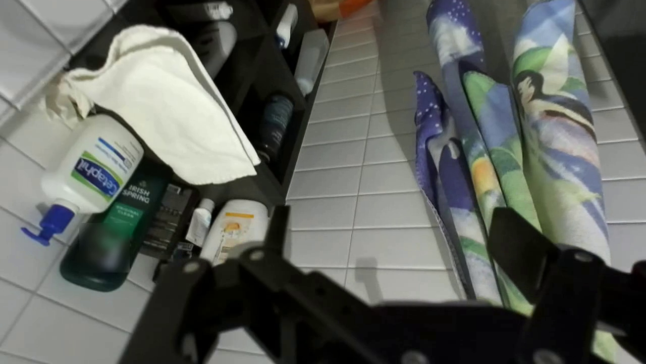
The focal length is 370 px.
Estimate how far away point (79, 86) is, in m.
0.497
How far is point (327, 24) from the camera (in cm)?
109.2
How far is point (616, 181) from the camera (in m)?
0.570
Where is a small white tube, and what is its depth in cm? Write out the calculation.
Location: (199, 225)
Edge pixels: (193, 244), (207, 199)
Apparent size = √((207 - 193)² + (244 - 199)²) = 47 px
Real size ≈ 8.8 cm
Depth = focal length · real size / apparent size = 370 · 8.8 / 47 = 69.3 cm
